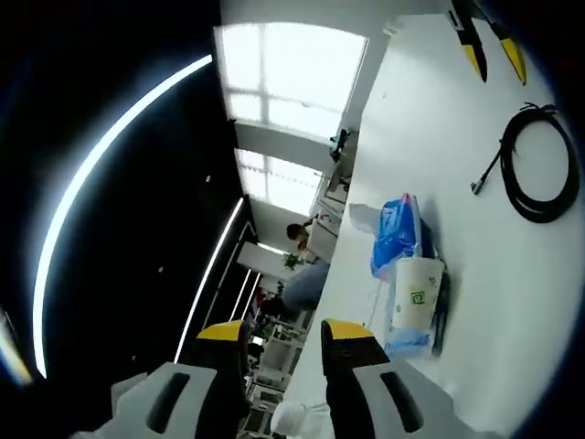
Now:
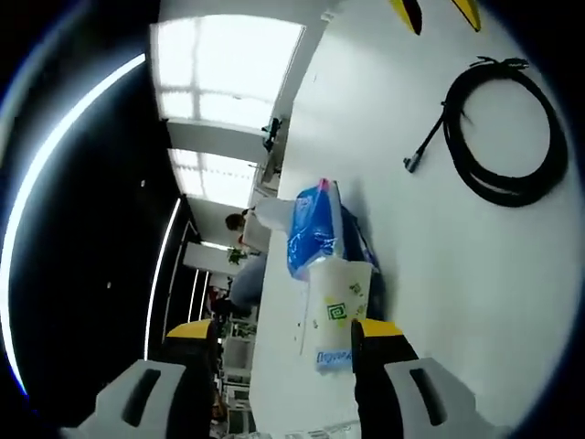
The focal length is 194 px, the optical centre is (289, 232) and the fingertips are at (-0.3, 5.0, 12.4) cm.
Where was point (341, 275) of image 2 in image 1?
[423, 268]
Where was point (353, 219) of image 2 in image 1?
[428, 230]
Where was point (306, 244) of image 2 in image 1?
[391, 246]
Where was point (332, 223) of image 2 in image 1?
[414, 230]
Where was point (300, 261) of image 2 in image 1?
[383, 260]
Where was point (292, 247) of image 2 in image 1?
[378, 247]
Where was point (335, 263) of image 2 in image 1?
[419, 260]
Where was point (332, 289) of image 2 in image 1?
[415, 279]
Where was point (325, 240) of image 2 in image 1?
[408, 243]
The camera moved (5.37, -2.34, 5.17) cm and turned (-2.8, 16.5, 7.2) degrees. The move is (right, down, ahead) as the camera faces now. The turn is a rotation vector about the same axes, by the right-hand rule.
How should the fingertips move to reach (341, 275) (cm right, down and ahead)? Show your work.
In image 1: (423, 268)
Lens distortion: too large to triangulate
Depth ~ 17.4 cm
Right of the camera ~ 4.8 cm
Down from the camera ~ 4.0 cm
From the fingertips = (right, down, depth) - fingertips = (4.8, 4.0, 17.4) - (-0.3, 5.0, 12.4) = (5.1, -1.0, 5.0) cm
Between the fingers? no
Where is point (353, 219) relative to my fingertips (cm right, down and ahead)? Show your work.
In image 1: (428, 230)
Lens distortion: too large to triangulate
Depth ~ 25.8 cm
Right of the camera ~ 8.8 cm
Down from the camera ~ -1.7 cm
From the fingertips = (right, down, depth) - fingertips = (8.8, -1.7, 25.8) - (-0.3, 5.0, 12.4) = (9.1, -6.7, 13.4) cm
Between the fingers? no
